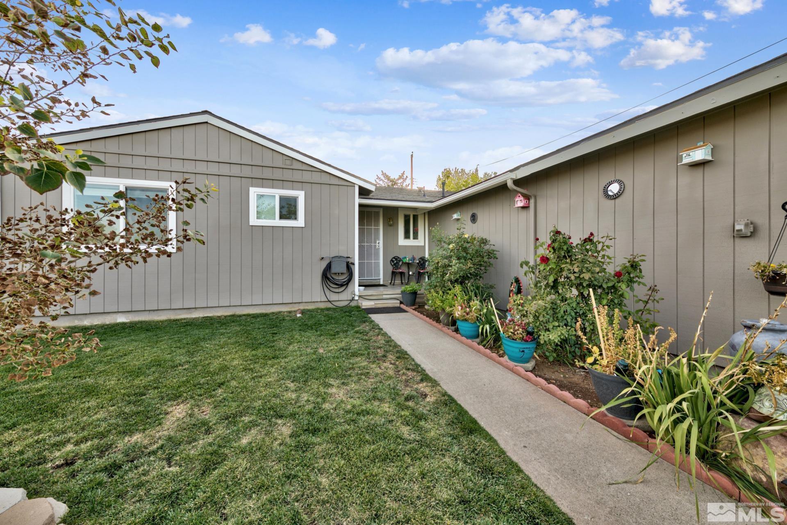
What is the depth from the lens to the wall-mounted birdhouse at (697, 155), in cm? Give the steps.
Opposite edges: (678, 157), (712, 150)
Real span across the view ≈ 32.6 cm
Span in pixels = sqrt((712 - 678)^2 + (157 - 150)^2) = 35 px
Focal length ≈ 300 px
Distance from the camera = focal length * real span / span in pixels = 300 * 32.6 / 35 = 279.4 cm
